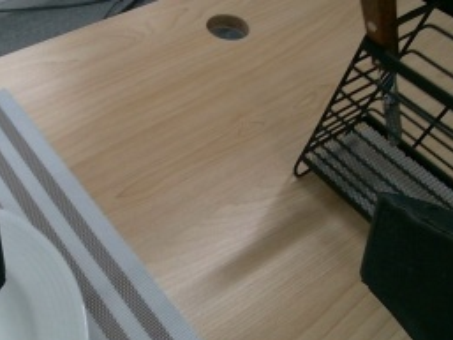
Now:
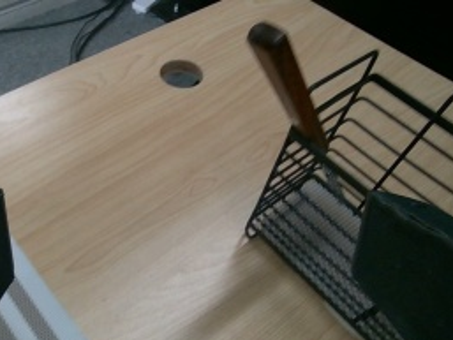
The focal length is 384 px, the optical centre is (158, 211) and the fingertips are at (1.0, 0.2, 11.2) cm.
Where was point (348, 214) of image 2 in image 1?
[401, 155]
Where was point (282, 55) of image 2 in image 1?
out of view
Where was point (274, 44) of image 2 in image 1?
out of view
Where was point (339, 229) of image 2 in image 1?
[398, 167]
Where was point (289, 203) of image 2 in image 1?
[341, 142]
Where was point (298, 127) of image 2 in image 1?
[374, 35]
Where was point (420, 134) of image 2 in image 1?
out of view
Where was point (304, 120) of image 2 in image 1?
[383, 26]
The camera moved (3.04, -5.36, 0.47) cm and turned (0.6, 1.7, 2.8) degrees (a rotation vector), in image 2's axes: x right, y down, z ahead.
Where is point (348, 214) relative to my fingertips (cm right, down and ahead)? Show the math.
Same point in image 1: (401, 155)
Lens distortion: small
Corrected for the turn = (401, 155) rotated by (-0.6, -1.7, -2.8) degrees = (382, 149)
Disparity in y = 149 - 214 = -65 px
Pixels from centre = 149 - 211 = -62 px
Depth = (focal length × move down - pixels from centre × move ahead) / disparity = (384 × (-5.36) - (-62) × 0.47) / (-65) = (-2058.24 - (-29.14)) / (-65) = -2029.1 / (-65) = 31.2 cm
Right of the camera = (x - centre x) × depth / focal length = (348 - 158) × 31.2 / 384 = 15.4 cm
Down from the camera = (y - centre y) × depth / focal length = (214 - 211) × 31.2 / 384 = 0.2 cm
Offset = (right, down, depth) - fingertips = (15.4, 0.2, 31.2) - (1.0, 0.2, 11.2) = (14.4, 0.0, 20.0) cm
Would closing now pinch that exact spot? no
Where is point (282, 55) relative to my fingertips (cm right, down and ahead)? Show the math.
Same point in image 1: out of view, so can't triangulate
Depth ≈ 15.1 cm
Right of the camera = (x - centre x) × depth / focal length = (282 - 158) × 15.1 / 384 = 4.9 cm
Down from the camera = (y - centre y) × depth / focal length = (55 - 211) × 15.1 / 384 = -6.1 cm
Offset = (right, down, depth) - fingertips = (4.9, -6.1, 15.1) - (1.0, 0.2, 11.2) = (3.9, -6.3, 3.9) cm
Would closing now pinch that exact spot? no
